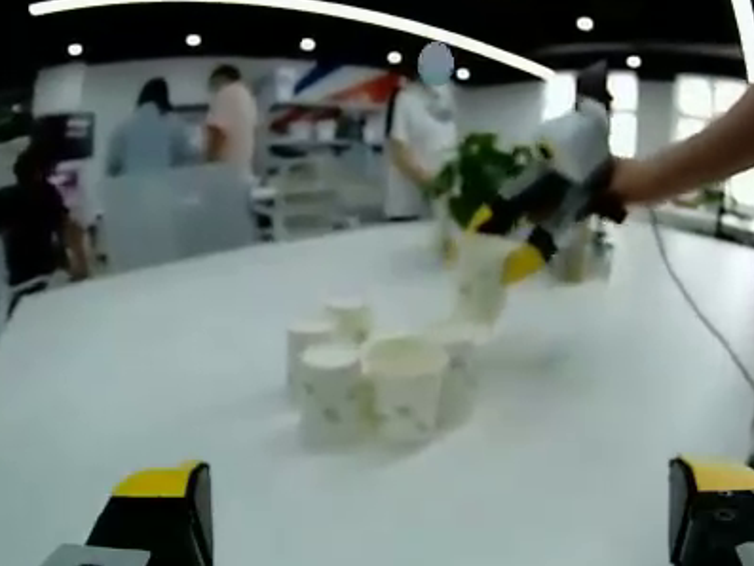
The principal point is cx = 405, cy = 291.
Query: What are the coordinates, in inches, of the white paper cup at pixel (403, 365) in a camera-centered frame with axes x forward, y left, z up?
Result: [13.6, 0.9, -2.4]
Query: Where would the plant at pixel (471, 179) be in the camera's coordinate system (x forward, y left, z up)? Give x, y, z in inches.
Result: [32.6, -3.4, 9.5]
